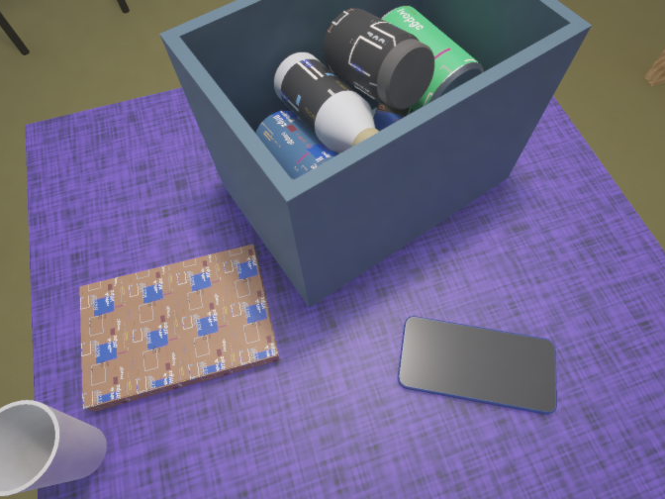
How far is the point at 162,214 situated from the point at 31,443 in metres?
0.27

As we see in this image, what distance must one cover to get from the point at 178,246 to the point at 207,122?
7.13 inches

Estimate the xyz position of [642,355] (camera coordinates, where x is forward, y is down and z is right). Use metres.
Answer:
(0.474, 0.112, 0.326)

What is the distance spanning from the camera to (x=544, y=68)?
38.9cm

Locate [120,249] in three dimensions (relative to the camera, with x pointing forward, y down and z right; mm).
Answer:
(544, 1, -249)

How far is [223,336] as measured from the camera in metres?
0.47

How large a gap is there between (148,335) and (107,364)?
0.154 feet

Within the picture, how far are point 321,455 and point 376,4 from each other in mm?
462

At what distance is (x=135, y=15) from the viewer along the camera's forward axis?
1724 mm

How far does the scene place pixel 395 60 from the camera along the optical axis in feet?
1.20

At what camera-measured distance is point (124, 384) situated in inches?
17.85

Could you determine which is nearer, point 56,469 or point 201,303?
point 56,469

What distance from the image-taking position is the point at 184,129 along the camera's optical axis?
24.49 inches

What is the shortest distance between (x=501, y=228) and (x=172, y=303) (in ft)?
1.26

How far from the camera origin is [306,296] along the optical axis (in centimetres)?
47.8

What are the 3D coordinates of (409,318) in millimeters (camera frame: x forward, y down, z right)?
(490, 74, 82)

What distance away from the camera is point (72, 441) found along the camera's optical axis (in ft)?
1.25

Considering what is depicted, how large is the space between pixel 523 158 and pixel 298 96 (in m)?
0.32

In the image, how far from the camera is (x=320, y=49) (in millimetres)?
485
